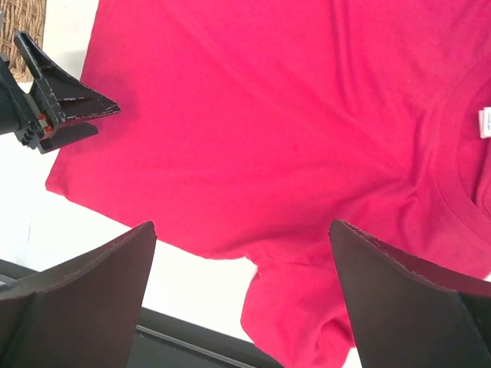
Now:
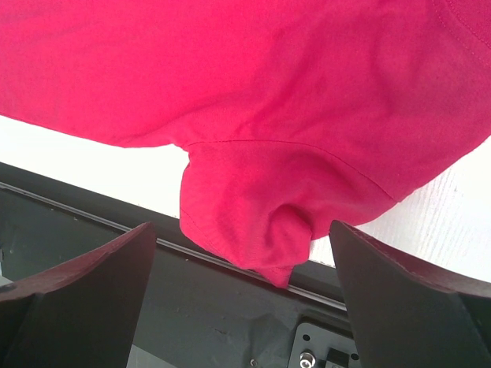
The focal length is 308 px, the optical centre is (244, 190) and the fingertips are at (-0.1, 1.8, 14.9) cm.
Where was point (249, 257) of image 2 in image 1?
[298, 357]
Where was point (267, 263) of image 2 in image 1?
[312, 364]
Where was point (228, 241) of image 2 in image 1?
[282, 340]
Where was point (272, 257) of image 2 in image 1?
[317, 359]
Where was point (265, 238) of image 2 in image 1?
[314, 345]
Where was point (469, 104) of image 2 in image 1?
[463, 263]
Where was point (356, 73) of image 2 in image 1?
[387, 230]
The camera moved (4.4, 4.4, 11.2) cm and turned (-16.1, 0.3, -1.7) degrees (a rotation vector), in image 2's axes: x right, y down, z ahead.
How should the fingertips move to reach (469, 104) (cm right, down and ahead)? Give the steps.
Same point in image 1: (463, 263)
Lens distortion: small
With the camera's turn undone = (463, 263) rotated by (16.1, -0.3, 1.7) degrees = (453, 181)
Disparity in y = 181 - 104 = 77 px
Pixels from centre = 181 - 190 = -9 px
Depth = (focal length × move down - pixels from centre × move ahead) / disparity = (308 × 4.4 - (-9) × 11.2) / 77 = (1355.2 - (-100.8)) / 77 = 1456 / 77 = 18.9 cm
Right of the camera ≈ 13.9 cm
Down from the camera ≈ -5.4 cm
From the fingertips = (right, down, depth) - fingertips = (13.9, -5.4, 18.9) - (-0.1, 1.8, 14.9) = (14.0, -7.2, 4.0) cm
Would the fingertips close on that exact spot? no
